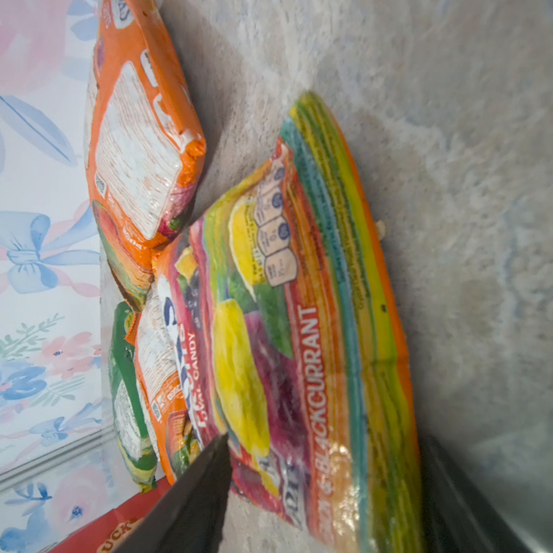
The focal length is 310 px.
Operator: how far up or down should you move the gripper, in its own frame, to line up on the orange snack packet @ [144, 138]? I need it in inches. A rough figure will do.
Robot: Up 3 in.
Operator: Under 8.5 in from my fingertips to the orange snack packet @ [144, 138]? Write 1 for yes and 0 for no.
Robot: 1
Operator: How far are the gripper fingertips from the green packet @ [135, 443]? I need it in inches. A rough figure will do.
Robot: About 11 in.
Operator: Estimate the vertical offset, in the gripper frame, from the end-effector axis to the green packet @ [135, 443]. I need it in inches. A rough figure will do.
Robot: Down 7 in.
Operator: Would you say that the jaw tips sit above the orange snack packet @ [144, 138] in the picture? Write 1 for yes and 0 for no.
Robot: 0.
